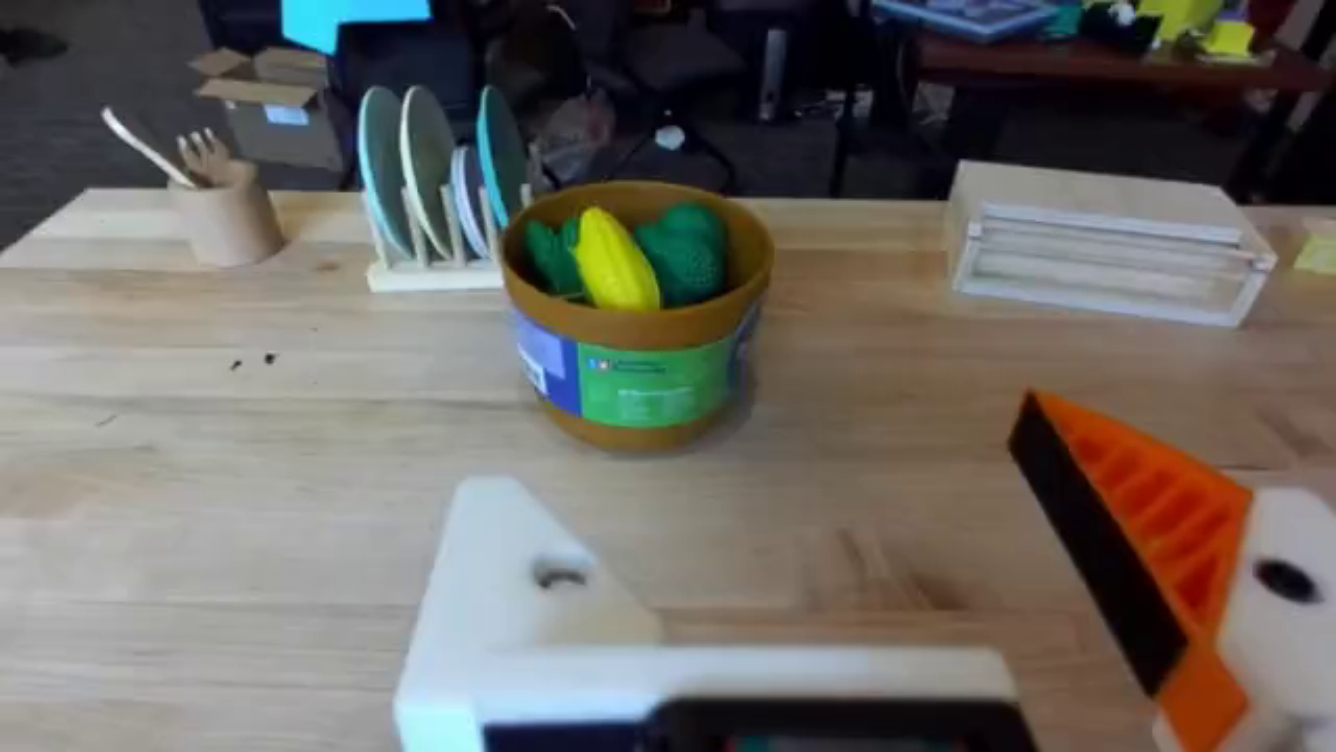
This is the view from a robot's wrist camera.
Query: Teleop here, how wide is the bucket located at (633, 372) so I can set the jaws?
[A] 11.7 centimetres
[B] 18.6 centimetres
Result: [A] 11.7 centimetres
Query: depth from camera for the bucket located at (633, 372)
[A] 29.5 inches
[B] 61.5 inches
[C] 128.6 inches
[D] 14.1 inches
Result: [D] 14.1 inches
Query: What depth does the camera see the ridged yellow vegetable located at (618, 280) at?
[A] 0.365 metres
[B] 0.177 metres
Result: [A] 0.365 metres
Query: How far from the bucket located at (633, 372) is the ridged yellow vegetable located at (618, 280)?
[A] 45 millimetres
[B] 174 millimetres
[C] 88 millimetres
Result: [A] 45 millimetres
